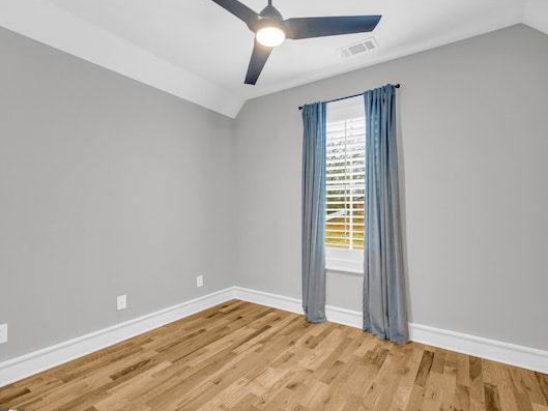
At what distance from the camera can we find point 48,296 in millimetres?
2287

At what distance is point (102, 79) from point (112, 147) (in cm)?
59

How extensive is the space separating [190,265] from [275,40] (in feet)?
8.23

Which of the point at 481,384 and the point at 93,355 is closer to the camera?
the point at 481,384

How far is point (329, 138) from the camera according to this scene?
316cm

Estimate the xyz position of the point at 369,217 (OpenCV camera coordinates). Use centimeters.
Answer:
(93, 12, 273)

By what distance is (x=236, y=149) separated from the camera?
394 cm

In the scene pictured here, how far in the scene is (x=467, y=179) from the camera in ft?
7.56

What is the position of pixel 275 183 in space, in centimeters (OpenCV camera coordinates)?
(2, -26, 355)

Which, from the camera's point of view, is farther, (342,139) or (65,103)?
(342,139)

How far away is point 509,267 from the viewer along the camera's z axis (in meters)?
2.12

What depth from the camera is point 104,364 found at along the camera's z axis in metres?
2.30

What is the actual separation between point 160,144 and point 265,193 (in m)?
1.30

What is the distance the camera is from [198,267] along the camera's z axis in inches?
136

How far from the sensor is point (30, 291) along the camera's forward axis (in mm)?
2201

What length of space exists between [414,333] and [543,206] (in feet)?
4.73

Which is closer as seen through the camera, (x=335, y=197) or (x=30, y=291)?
(x=30, y=291)

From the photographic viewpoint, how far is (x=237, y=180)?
12.9ft

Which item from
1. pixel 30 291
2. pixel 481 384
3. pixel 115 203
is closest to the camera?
pixel 481 384

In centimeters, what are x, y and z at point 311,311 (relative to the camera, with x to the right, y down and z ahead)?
(41, 113, 306)

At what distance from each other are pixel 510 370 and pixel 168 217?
328 cm

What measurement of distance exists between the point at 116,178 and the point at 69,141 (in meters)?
0.45

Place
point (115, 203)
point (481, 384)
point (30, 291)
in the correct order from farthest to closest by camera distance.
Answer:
1. point (115, 203)
2. point (30, 291)
3. point (481, 384)
